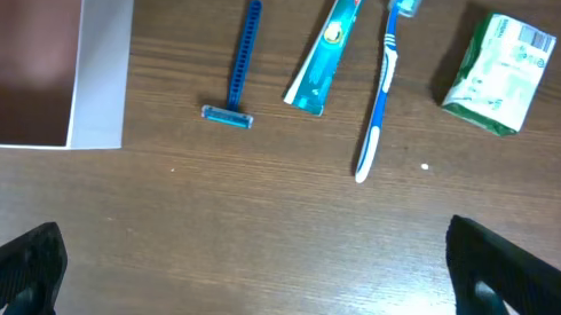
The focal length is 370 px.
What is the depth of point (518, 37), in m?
0.297
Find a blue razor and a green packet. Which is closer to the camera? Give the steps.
Blue razor: pixel (228, 116), depth ≈ 32.2 cm
Green packet: pixel (490, 95), depth ≈ 29.3 cm
Compare the depths: 29.3 < 32.2
Answer: green packet
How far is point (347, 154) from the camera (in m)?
0.327
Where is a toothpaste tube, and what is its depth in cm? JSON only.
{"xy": [307, 93], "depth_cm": 32.3}
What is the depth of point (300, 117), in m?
0.332
